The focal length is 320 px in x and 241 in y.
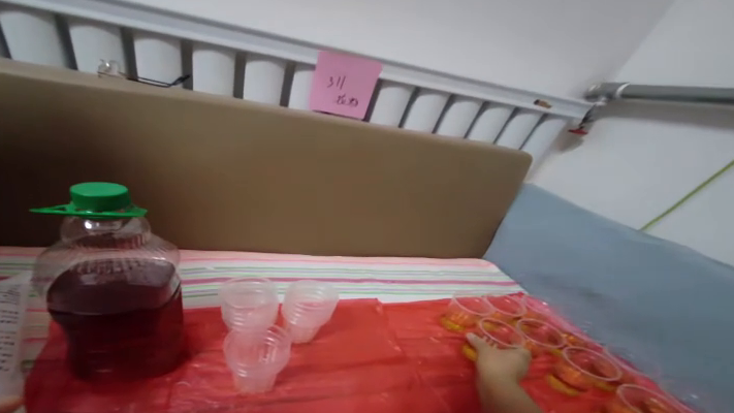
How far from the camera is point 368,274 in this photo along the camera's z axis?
0.690 meters

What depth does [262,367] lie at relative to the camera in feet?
1.026

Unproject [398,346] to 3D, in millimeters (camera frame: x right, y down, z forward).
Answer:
(51, 285, 465)

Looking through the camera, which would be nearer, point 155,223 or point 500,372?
point 500,372

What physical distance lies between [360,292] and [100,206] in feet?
1.509

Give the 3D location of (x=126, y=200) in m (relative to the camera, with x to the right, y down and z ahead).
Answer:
(-0.203, -0.008, 0.254)

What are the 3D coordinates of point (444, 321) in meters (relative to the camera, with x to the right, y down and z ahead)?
(0.136, 0.269, 0.552)

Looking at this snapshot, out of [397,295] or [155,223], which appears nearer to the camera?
[397,295]

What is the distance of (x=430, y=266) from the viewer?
32.16 inches

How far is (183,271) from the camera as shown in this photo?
20.98 inches

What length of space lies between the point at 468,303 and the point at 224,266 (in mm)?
455

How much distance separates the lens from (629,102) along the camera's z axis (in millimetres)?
1063

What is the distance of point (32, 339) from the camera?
0.294 m

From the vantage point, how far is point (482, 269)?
0.852 meters

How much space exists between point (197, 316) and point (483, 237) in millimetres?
760

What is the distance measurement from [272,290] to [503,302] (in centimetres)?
43.6

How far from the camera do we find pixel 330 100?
78.2 cm

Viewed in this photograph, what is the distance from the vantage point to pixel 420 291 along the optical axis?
0.639 m

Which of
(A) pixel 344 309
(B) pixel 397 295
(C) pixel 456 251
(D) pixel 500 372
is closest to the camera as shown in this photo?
(D) pixel 500 372

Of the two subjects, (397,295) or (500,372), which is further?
(397,295)

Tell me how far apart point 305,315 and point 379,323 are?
0.515 feet

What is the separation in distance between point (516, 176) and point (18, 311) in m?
0.990

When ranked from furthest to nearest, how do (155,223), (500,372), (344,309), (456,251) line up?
1. (456,251)
2. (155,223)
3. (344,309)
4. (500,372)
